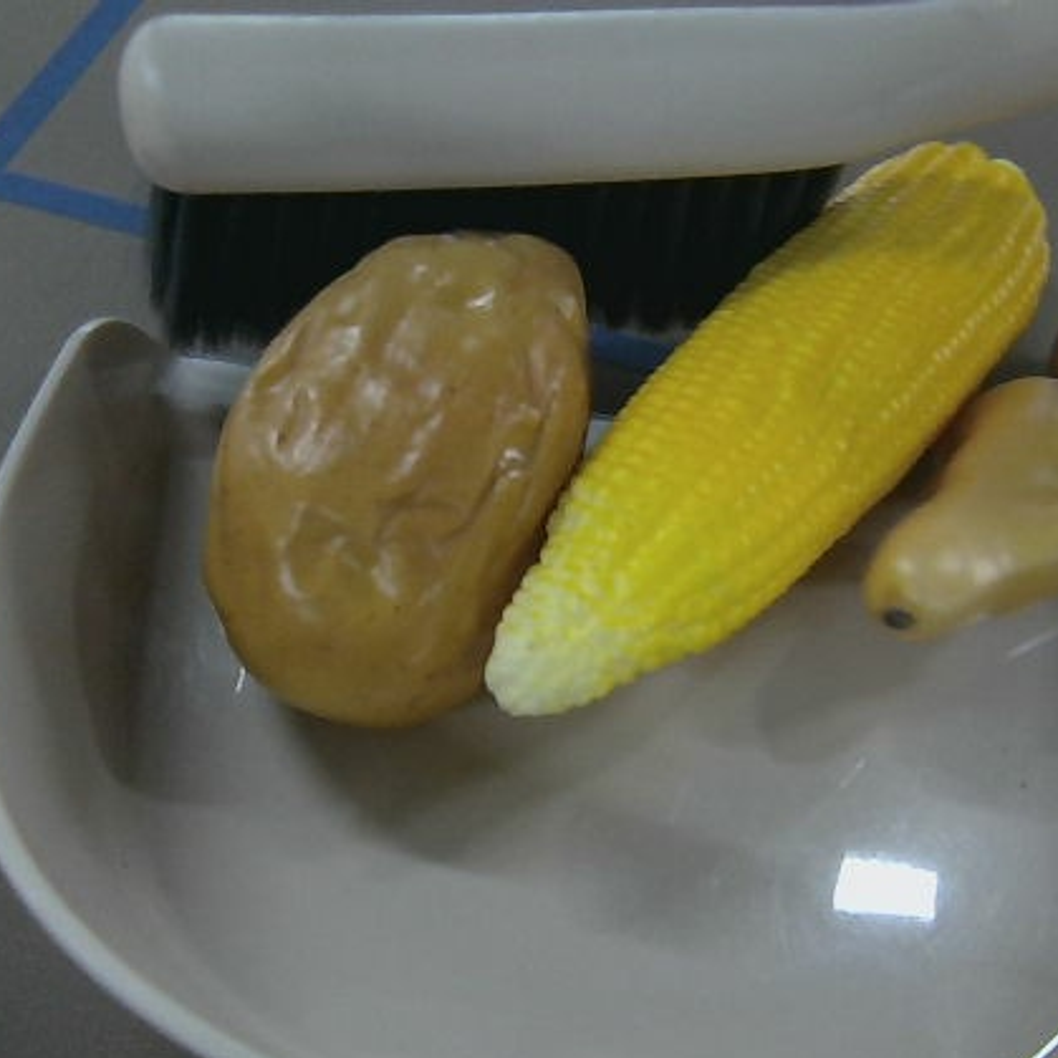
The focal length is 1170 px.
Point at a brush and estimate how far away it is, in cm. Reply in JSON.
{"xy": [665, 140], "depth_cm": 20.3}
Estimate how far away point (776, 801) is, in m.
0.217
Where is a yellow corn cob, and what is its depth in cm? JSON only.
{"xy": [834, 364], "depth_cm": 21.3}
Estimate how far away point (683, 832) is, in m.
0.211
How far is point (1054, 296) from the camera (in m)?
0.306
